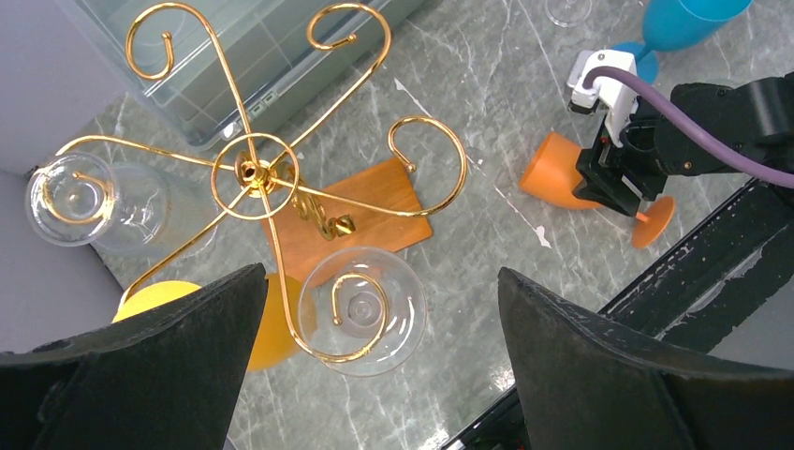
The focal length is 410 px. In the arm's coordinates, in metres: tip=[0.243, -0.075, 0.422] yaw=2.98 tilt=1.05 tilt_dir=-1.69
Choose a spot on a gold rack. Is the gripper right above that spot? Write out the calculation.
Gold rack: at (263, 175)
Where the gripper would land: (417, 289)
Error right in the picture ≈ -0.086 m
Error up in the picture ≈ 0.066 m
Picture right, in the arm's axes = (cos(yaw), sin(yaw)) = (cos(2.98), sin(2.98)) = (-0.987, 0.161)
Picture up, in the arm's axes = (-sin(yaw), cos(yaw)) = (-0.161, -0.987)
Move = error right · picture right + error up · picture up = -0.086 · (-0.987, 0.161) + 0.066 · (-0.161, -0.987) = (0.074, -0.079) m
Target = tip + move = (0.243, -0.075) + (0.074, -0.079) = (0.317, -0.154) m
Distance to move = √(0.074² + (-0.079)²) = 0.108 m
Lined up (within 0.02 m)? 0.108 ≥ 0.02, so no
